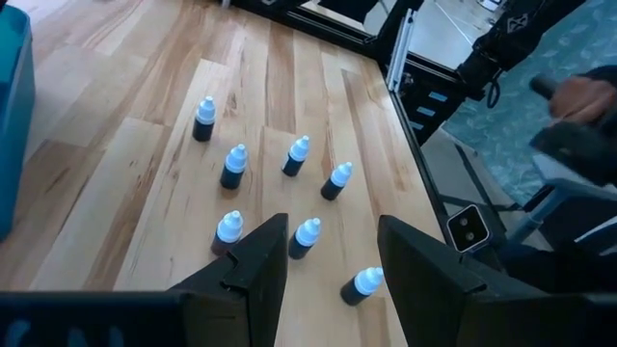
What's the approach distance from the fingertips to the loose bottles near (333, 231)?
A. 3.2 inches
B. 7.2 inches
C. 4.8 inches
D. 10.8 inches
B. 7.2 inches

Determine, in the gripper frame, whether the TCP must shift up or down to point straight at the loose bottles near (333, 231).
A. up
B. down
B. down

